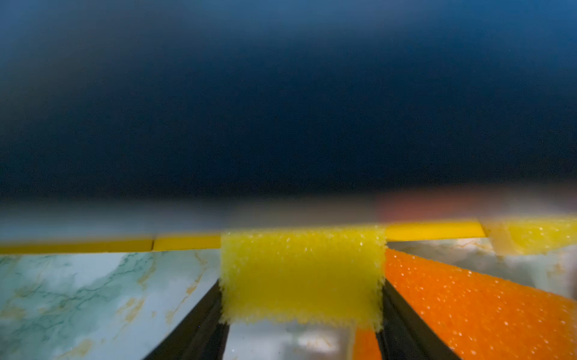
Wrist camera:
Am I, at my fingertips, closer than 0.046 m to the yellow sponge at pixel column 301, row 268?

yes

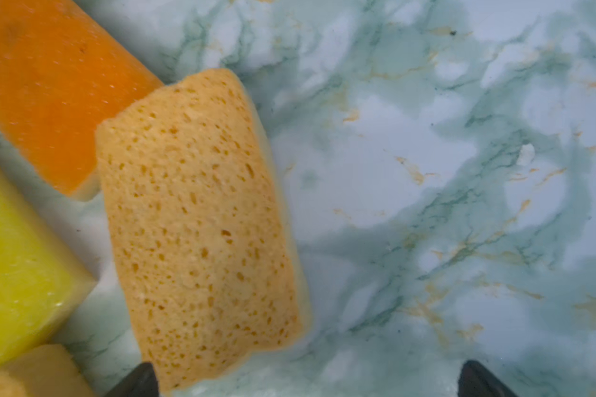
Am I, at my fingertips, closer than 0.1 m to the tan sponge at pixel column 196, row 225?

yes

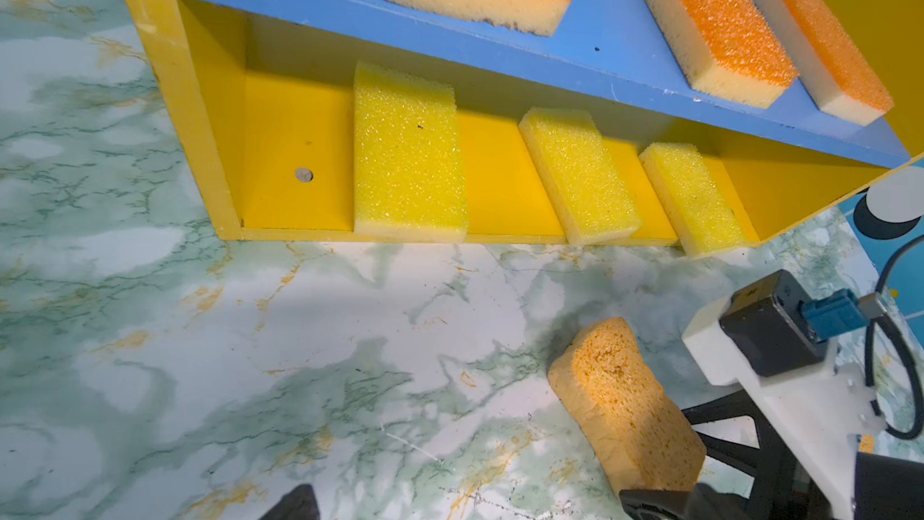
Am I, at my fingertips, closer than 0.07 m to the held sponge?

no

